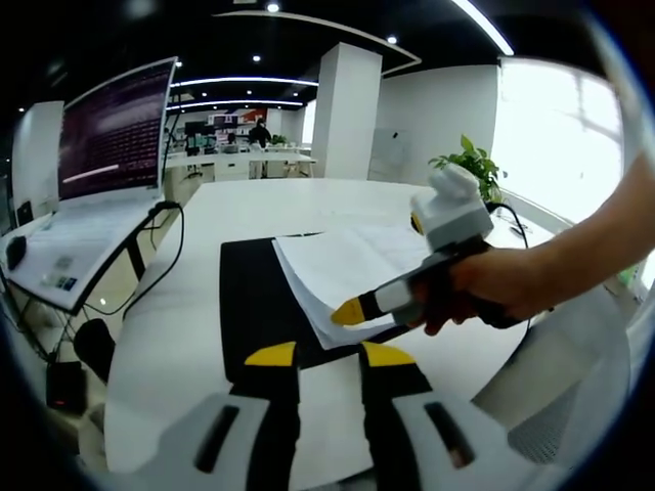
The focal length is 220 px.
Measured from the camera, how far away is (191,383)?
158 millimetres

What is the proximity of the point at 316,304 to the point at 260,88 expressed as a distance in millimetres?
6996

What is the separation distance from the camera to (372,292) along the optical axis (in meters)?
0.20

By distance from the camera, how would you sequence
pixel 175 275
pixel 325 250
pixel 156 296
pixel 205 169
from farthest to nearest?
pixel 205 169 > pixel 325 250 > pixel 175 275 > pixel 156 296

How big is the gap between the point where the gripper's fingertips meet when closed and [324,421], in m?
0.11

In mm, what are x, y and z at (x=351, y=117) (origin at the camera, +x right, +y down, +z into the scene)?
(306, -1820, 2674)

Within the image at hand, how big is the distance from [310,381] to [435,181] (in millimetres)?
232

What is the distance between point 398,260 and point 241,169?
223.1 cm

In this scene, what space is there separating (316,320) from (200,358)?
15.8 centimetres

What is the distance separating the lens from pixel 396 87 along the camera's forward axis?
3.08 meters

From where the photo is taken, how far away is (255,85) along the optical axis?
468.1 centimetres

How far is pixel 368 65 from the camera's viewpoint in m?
2.33

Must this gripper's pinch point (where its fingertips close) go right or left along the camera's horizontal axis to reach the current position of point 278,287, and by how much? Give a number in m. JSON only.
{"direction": "left", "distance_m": 0.083}

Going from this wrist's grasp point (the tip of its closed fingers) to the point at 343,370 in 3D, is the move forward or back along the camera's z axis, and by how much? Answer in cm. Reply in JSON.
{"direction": "forward", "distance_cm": 9.2}

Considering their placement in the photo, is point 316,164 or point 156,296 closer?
point 156,296

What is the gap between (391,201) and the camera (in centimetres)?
90.7

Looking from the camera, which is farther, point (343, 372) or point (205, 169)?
point (205, 169)

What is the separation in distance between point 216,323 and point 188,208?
21.47 inches

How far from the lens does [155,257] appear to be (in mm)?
345

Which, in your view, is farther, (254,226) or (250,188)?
(250,188)

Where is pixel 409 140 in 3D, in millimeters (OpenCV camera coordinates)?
(1301, -1701, 3050)

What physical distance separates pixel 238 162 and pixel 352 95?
1.83 m

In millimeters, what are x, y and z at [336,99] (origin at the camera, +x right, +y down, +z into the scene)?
(84, -1983, 2460)

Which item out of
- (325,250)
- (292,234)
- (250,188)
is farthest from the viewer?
(250,188)

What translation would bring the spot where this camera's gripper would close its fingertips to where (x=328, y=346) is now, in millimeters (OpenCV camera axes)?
(-6, 61, 120)

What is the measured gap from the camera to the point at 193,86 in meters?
3.62

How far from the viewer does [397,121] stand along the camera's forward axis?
322.5 centimetres
